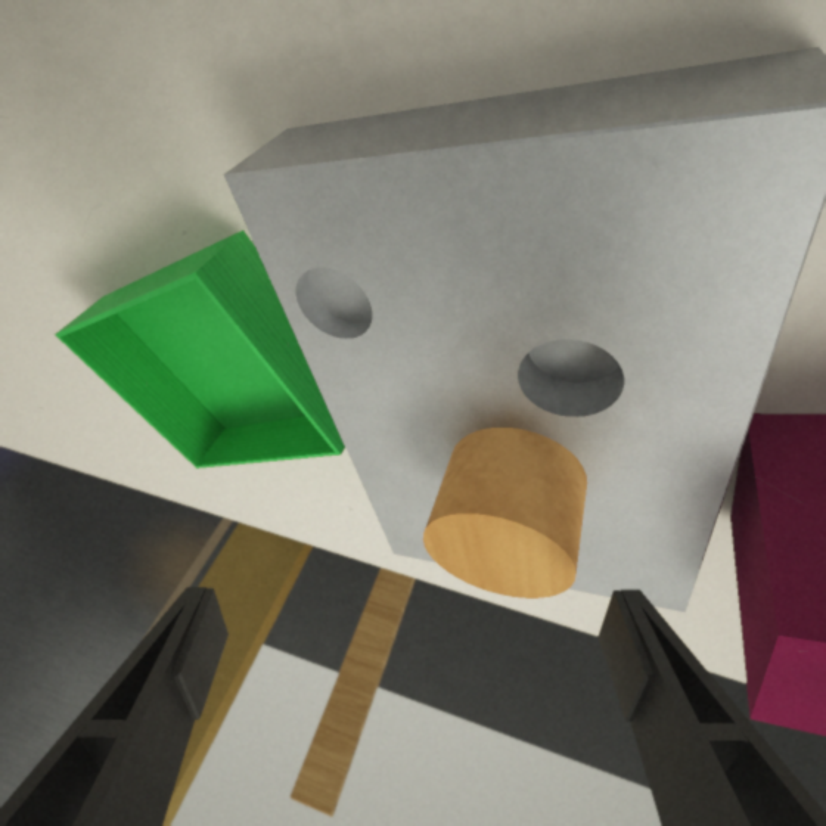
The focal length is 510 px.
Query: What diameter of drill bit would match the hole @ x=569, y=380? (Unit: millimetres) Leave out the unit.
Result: 23
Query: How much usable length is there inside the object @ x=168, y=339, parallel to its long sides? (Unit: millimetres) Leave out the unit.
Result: 77
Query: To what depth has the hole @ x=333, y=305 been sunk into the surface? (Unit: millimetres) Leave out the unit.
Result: 7
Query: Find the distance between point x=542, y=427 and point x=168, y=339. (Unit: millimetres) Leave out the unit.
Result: 145
